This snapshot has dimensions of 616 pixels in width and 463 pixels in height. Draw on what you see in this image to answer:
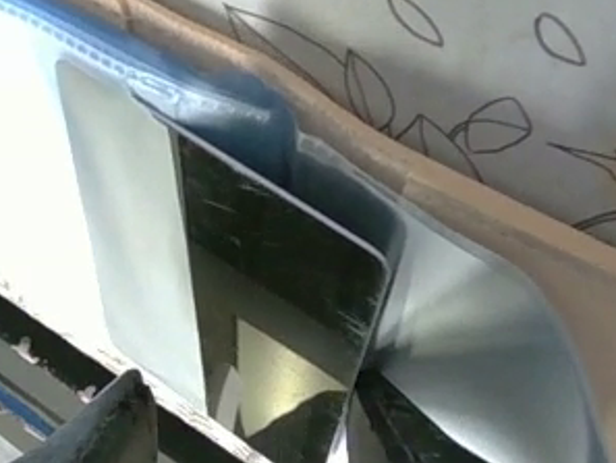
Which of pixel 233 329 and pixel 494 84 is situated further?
pixel 233 329

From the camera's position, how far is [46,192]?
0.546 feet

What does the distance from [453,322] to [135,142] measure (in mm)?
51

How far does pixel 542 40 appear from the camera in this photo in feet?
0.289

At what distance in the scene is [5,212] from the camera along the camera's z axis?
19.3 centimetres

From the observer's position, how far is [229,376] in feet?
0.531

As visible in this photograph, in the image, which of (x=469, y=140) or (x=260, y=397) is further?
(x=260, y=397)

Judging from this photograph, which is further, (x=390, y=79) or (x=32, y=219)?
(x=32, y=219)

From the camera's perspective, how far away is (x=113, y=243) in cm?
15.5

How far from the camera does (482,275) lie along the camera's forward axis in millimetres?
110

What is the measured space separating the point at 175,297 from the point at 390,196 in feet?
0.183

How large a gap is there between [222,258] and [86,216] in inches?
1.32

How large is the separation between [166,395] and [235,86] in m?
0.129

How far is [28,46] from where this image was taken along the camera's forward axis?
128 mm

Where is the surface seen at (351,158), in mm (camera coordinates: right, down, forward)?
(5, -9, 112)

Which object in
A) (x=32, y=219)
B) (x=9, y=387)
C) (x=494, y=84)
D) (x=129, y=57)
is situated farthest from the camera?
(x=9, y=387)

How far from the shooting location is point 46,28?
0.122m

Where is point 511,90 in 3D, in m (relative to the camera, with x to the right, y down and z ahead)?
(0.021, -0.014, 0.094)

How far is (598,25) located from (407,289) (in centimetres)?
4.7

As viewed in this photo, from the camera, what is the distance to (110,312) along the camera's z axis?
178 mm

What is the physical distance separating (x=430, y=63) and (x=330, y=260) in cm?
3.2

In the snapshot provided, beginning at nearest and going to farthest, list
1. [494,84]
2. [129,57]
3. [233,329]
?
[494,84] < [129,57] < [233,329]

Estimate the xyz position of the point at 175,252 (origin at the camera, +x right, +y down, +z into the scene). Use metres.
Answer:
(-0.021, 0.003, 0.142)
